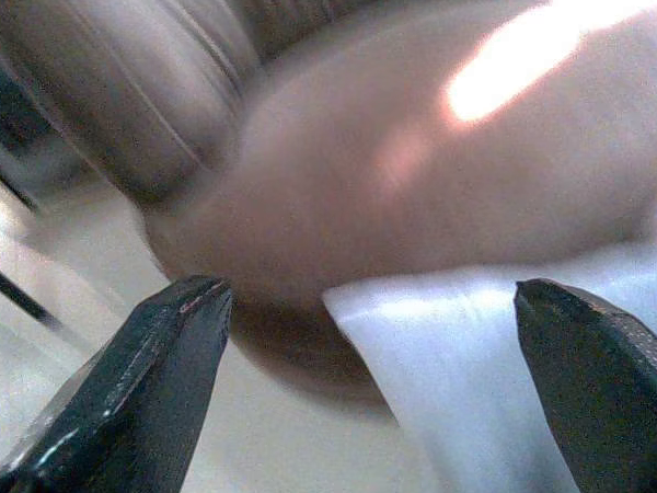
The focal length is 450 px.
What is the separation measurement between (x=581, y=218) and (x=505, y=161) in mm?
74

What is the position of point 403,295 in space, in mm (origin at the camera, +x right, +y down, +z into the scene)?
(51, 33, 300)

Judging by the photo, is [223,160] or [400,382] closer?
[400,382]

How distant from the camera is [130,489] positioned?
6.4 centimetres

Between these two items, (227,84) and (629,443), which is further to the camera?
(227,84)

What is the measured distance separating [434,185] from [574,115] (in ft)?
0.423

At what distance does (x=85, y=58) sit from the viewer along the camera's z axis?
0.385m

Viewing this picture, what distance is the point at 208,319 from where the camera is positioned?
8.9 centimetres

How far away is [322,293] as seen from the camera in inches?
14.20

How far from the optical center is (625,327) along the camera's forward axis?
0.241 ft

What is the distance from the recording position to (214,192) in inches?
16.39

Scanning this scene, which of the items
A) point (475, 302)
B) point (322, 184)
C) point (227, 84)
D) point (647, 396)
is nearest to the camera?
point (647, 396)

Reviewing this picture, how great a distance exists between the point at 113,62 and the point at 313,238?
0.238 meters

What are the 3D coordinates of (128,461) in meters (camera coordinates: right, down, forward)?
(-0.028, 0.030, 0.062)

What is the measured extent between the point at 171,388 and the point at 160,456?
0.034 feet

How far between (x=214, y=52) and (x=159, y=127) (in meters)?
0.190

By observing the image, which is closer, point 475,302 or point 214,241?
point 475,302

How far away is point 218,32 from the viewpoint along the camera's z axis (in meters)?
0.589

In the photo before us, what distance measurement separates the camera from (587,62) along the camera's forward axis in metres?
0.379

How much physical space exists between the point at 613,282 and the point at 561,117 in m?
0.148

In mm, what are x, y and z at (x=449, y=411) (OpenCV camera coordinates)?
(83, 112, 302)

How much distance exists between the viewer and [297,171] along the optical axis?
386 mm

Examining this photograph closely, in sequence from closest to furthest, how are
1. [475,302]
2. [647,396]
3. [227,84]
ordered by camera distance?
[647,396] → [475,302] → [227,84]
